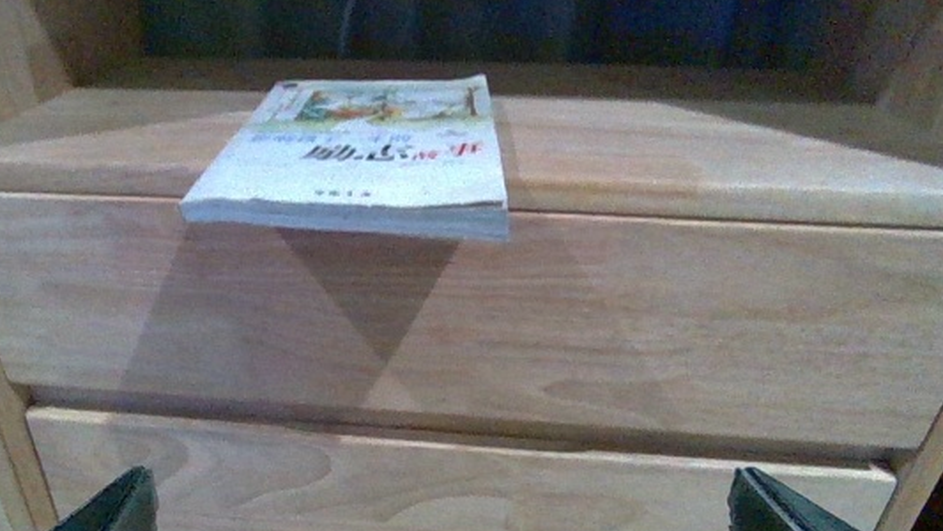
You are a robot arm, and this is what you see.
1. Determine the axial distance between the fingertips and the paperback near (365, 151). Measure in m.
About 0.271 m
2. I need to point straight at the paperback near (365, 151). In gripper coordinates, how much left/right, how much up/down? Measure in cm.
Left 1.7 cm, down 2.6 cm
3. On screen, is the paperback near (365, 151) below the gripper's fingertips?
No
